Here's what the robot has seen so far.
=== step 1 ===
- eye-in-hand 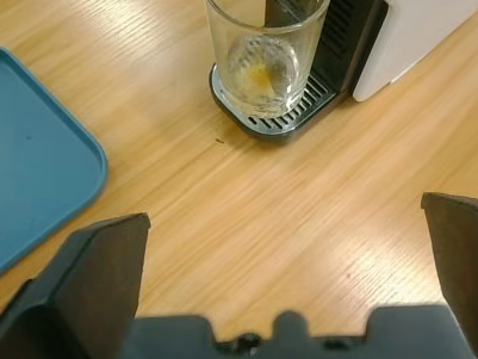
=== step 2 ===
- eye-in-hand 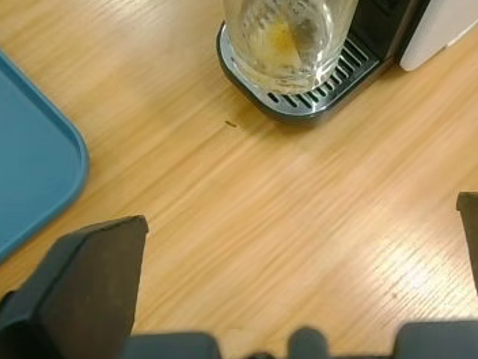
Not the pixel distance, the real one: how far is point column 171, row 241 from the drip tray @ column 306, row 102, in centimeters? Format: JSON {"value_cm": 11.3}
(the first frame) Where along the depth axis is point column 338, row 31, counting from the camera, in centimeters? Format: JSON {"value_cm": 25.1}
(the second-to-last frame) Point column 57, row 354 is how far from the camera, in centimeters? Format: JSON {"value_cm": 7.7}
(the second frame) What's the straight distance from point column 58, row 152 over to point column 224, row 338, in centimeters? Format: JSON {"value_cm": 14.7}
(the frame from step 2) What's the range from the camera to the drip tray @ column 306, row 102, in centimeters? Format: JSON {"value_cm": 24.3}
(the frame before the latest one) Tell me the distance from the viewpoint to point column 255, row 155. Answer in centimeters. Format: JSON {"value_cm": 29.2}
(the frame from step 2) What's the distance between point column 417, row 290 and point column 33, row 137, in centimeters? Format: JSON {"value_cm": 24.6}
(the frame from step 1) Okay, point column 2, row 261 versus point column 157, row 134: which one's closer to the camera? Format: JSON {"value": "point column 2, row 261"}
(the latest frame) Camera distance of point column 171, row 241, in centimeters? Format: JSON {"value_cm": 24.0}
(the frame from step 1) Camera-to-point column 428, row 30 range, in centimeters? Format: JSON {"value_cm": 28.6}
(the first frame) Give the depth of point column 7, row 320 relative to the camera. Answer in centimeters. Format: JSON {"value_cm": 7.0}
